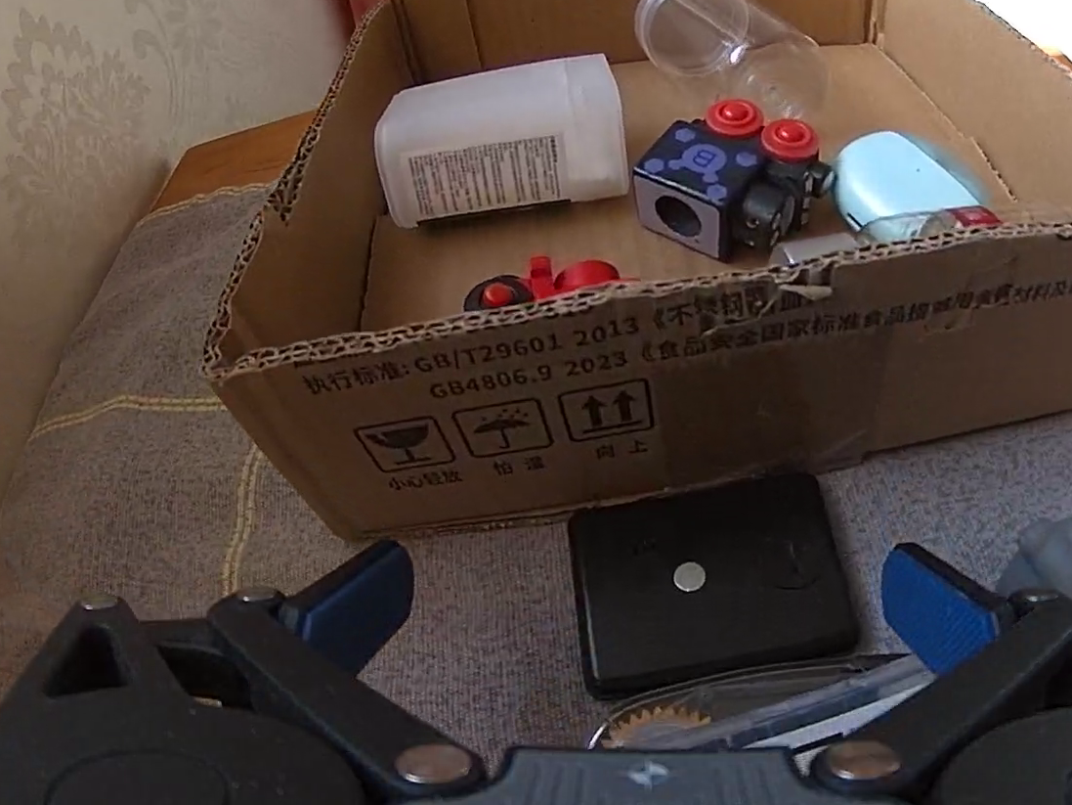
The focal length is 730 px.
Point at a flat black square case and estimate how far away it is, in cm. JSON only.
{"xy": [715, 581], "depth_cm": 17.4}
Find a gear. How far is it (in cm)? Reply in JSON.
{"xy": [660, 722], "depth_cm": 15.0}
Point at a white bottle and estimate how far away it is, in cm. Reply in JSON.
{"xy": [500, 151], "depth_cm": 22.6}
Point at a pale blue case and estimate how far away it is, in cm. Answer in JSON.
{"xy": [901, 185], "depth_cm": 22.0}
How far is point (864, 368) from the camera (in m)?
0.166
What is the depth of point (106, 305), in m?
0.276
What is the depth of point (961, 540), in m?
0.183
